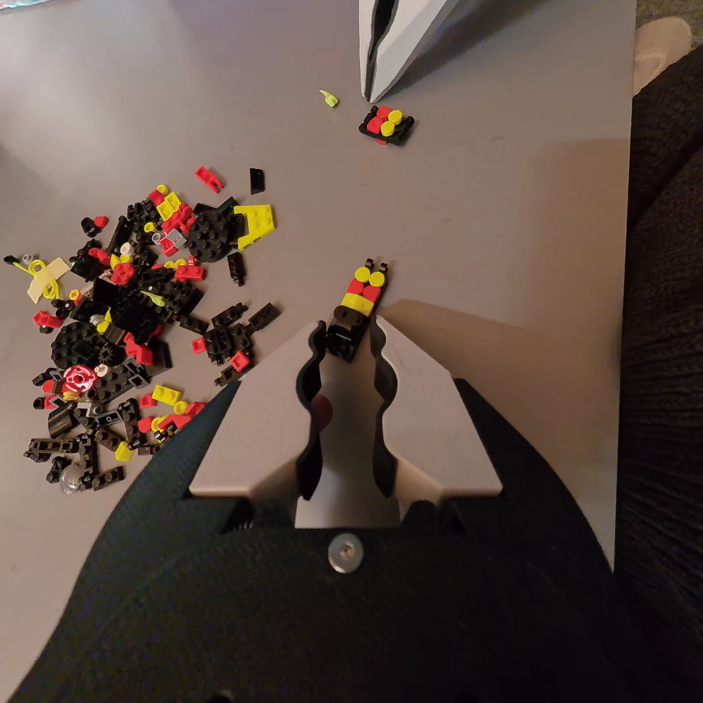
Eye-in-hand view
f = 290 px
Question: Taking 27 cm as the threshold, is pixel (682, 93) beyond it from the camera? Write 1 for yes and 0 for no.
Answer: 0

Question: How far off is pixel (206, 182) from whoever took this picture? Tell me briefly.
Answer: Looks like 19.5 cm.

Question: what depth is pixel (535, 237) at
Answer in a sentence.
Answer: Pixel (535, 237) sits about 14.8 cm away.

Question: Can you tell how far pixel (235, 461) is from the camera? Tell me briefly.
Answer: Maybe 6.9 cm.

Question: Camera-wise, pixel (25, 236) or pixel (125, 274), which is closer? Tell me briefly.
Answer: Looks like pixel (125, 274).

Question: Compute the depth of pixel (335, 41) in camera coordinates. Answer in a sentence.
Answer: Its depth is about 20.6 cm.

